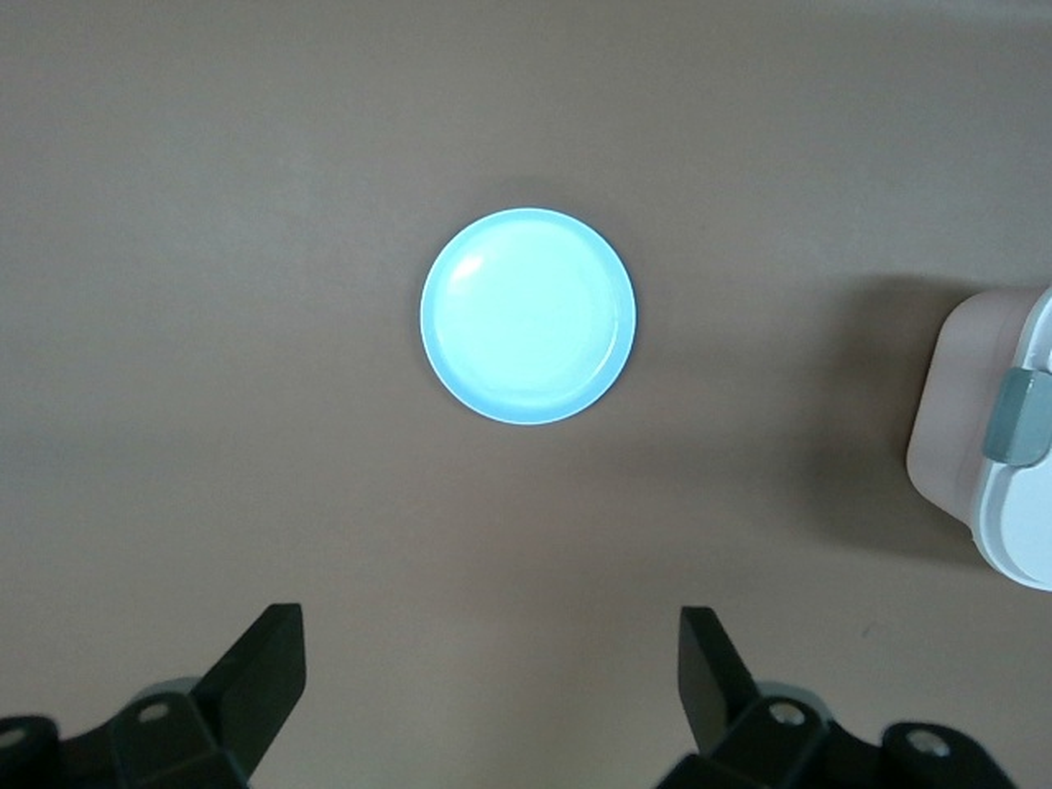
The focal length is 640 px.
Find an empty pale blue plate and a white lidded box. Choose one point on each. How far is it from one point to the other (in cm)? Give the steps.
Empty pale blue plate: at (528, 316), depth ≈ 56.5 cm
White lidded box: at (1003, 444), depth ≈ 43.0 cm
Offset in the image plane ≈ 34.1 cm
Depth offset = 56.5 - 43.0 = 13.5 cm
Total distance = √(offset in the image plane² + depth offset²) = √(34.1² + 13.5²) = 36.7 cm
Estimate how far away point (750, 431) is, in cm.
58.8
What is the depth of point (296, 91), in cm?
53.6
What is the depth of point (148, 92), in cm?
53.7
